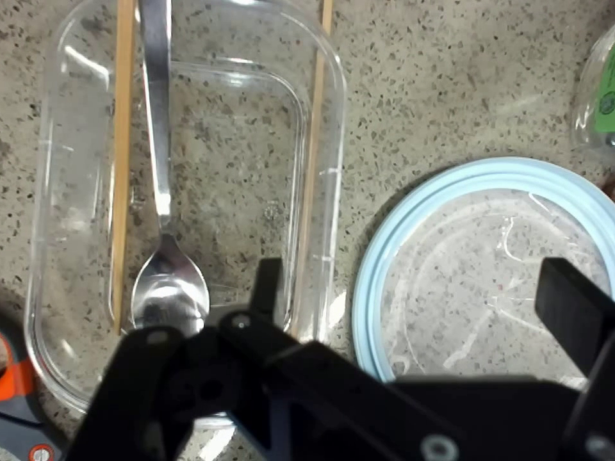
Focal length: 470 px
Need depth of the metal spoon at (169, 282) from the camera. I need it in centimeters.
24.9 centimeters

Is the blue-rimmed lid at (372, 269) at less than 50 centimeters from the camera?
Yes

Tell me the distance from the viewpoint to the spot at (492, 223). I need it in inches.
11.3 inches

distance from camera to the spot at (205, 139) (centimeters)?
26.9 centimeters

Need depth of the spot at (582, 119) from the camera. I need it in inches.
11.3 inches

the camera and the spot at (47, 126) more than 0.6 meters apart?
No

